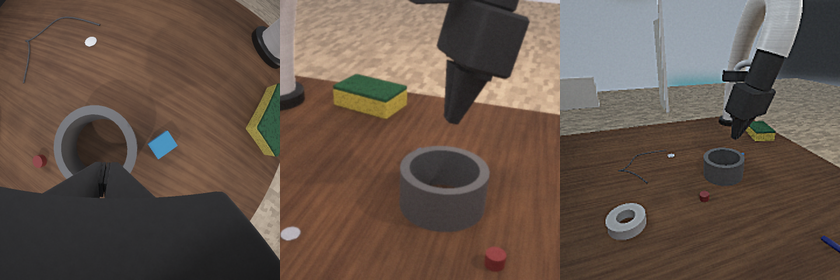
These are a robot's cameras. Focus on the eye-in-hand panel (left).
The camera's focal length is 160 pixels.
### Determine the distance from the sponge at column 272, row 121 to the block at column 162, row 145. A rough figure will do. Spell it out.
eighteen centimetres

### Depth to the coin at column 90, row 41, please. A rough figure will do. Spell it out.
twenty centimetres

### Compute the depth of the sponge at column 272, row 121 in camera coordinates. A rough figure will do. Spell it out.
eighteen centimetres

### What's the 3D distance pixel column 200, row 191 to the cap at column 40, row 161? A rough figure will do. Spell it out.
twenty-four centimetres

### What's the distance between pixel column 236, row 177 and the coin at column 90, row 41? A rough figure will do. Spell it out.
thirty-one centimetres

### How far off is pixel column 236, row 177 from whoever took this picture? A rough figure will do. Spell it out.
twenty-one centimetres

### How far is pixel column 153, row 52 from where the picture was taken? A rough figure will do. Spell it out.
twenty-one centimetres

